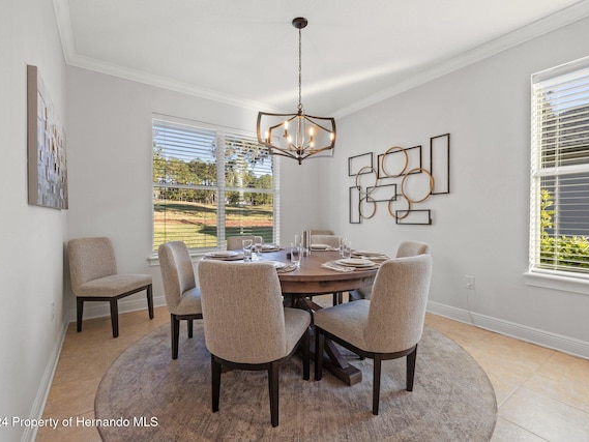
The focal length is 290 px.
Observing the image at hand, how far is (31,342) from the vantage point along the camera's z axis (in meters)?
1.59

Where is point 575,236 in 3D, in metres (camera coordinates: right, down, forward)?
(2.29, 0.13, 2.33)

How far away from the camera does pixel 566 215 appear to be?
7.77 ft

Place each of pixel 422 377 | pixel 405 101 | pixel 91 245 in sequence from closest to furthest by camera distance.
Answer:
pixel 422 377, pixel 91 245, pixel 405 101

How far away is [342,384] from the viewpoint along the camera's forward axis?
6.22 ft

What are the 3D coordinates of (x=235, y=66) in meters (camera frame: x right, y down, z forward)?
(-0.64, -1.68, 3.21)

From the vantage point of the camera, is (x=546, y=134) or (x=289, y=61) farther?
(x=289, y=61)

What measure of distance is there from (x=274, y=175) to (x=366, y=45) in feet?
7.33

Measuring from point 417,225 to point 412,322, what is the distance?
201 cm

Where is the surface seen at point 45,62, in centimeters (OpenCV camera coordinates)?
(-167, -106, 200)

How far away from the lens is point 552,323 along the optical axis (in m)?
2.39

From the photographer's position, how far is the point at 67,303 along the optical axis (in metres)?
3.00

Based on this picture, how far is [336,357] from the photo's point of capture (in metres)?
2.03

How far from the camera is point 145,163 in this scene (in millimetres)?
3485

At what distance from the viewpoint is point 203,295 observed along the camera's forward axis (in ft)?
5.08

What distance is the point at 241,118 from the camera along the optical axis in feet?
13.6

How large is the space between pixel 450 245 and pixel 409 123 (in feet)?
4.98

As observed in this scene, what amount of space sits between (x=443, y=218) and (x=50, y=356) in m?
3.62

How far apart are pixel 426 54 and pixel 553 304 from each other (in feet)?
8.45

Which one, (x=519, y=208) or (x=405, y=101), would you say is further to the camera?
(x=405, y=101)

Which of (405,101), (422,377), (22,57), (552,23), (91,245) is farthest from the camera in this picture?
(405,101)

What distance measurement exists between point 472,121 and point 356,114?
1692mm

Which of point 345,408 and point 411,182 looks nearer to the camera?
point 345,408
